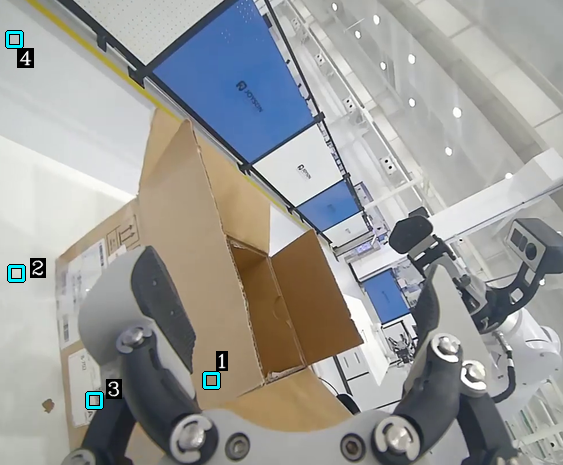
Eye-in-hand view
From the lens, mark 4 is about 130.7 centimeters away.
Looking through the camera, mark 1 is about 17.0 centimeters away.
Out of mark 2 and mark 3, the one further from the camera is mark 2.
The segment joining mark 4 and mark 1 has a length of 196.3 centimeters.
